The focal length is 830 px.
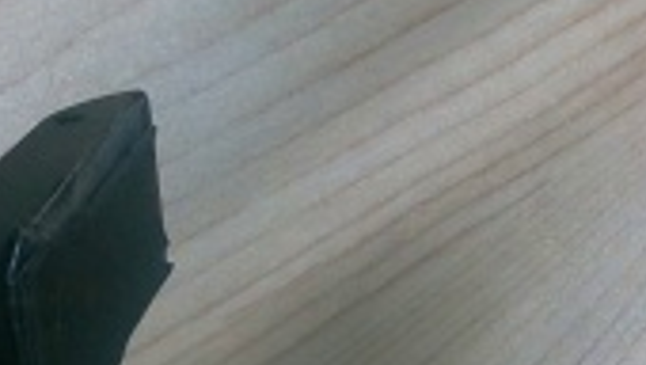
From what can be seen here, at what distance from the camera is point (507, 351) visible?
14.0 cm

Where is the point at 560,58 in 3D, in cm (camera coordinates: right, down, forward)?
(4.5, -2.3, 15.2)

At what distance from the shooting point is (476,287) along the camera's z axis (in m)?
0.143

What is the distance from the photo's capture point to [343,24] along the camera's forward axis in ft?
0.502

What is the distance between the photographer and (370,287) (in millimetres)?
142

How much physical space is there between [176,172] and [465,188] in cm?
5.1

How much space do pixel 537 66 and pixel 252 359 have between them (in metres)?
0.074

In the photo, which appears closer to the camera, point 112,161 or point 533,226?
point 112,161

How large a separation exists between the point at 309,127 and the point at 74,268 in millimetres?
73

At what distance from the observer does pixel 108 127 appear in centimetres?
9.5

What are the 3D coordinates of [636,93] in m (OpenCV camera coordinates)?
(0.059, -0.017, 0.150)

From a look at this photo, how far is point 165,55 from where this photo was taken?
5.97 inches

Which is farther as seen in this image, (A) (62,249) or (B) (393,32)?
(B) (393,32)

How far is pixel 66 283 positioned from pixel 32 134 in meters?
0.022

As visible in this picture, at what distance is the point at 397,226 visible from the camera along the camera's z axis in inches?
5.70

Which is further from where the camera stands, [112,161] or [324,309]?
[324,309]

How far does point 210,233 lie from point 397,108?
40 millimetres

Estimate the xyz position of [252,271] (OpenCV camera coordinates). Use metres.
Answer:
(-0.012, 0.015, 0.143)

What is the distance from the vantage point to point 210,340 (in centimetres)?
14.1

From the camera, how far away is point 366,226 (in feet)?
0.475

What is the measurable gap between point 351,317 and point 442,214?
0.024 meters
